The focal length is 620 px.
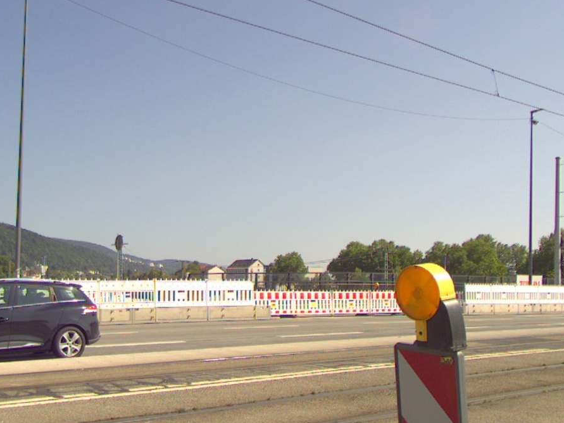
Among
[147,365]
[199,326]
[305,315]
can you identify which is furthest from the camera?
[305,315]

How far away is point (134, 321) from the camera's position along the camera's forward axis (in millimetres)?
19131

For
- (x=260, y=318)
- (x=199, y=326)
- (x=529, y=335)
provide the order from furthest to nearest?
(x=260, y=318), (x=199, y=326), (x=529, y=335)

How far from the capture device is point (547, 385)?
8.03 m

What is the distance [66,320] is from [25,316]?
2.84ft

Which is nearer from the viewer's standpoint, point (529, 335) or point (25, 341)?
point (25, 341)

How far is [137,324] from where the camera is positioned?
1776cm

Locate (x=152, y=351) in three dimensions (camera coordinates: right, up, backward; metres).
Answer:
(-2.17, -2.26, -10.19)

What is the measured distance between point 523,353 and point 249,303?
1367cm

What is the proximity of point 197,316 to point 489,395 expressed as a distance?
15737mm

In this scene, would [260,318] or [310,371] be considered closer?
[310,371]

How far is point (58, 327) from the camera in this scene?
1053cm

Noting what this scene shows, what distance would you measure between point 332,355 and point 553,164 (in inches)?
1584

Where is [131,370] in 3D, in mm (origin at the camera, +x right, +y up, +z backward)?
(-2028, -2059, -8109)

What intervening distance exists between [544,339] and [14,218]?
16.7 meters

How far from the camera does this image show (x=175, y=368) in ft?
27.7

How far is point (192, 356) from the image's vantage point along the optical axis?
31.6 ft

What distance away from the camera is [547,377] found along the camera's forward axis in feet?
28.4

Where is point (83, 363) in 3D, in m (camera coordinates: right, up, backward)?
(-2.83, -2.09, -8.47)

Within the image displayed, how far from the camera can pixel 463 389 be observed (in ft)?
25.1

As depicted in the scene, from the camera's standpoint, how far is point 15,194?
21.3m

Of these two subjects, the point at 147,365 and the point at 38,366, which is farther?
the point at 147,365

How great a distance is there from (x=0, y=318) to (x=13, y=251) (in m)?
12.4
